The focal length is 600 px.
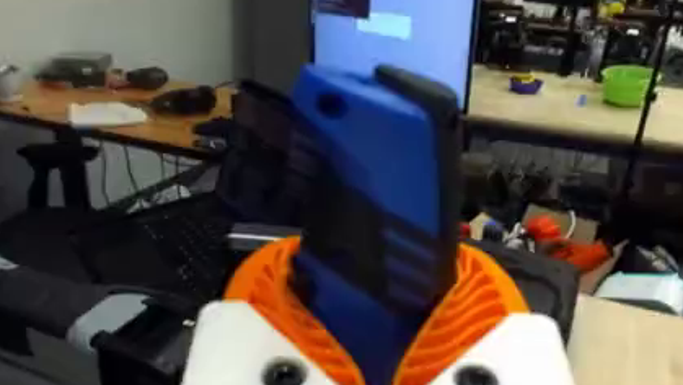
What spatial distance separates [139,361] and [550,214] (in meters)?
1.04

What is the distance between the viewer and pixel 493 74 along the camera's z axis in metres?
2.72

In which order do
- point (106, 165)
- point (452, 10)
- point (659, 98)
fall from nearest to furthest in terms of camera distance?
point (452, 10) → point (659, 98) → point (106, 165)

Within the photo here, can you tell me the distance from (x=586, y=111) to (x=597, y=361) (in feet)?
5.67

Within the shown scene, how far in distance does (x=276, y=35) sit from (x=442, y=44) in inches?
77.70

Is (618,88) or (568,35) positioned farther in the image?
(568,35)

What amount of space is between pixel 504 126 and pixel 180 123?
1.09 m

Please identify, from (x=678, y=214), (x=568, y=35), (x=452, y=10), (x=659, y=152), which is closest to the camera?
(x=452, y=10)

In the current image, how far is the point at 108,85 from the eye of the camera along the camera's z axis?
2060 mm

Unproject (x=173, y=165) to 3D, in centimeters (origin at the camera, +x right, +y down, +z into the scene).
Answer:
(-85.6, -13.6, 307.8)

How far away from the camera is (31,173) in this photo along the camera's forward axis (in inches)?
85.49

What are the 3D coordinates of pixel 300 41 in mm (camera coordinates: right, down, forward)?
(-214, -797, 3186)

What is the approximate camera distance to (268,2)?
126.74 inches

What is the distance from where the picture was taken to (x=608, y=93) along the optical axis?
7.719 ft

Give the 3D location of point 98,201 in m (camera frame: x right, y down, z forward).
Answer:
(-1.071, 0.041, 2.665)

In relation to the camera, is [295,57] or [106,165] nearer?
[106,165]

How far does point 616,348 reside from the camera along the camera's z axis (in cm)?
71.8

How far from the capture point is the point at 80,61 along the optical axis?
2.11 meters

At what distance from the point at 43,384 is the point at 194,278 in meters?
0.39

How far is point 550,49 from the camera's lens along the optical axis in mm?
4651

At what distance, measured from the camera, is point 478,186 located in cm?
284.0

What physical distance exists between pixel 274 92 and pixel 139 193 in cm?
214.0

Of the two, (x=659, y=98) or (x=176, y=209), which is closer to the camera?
(x=176, y=209)
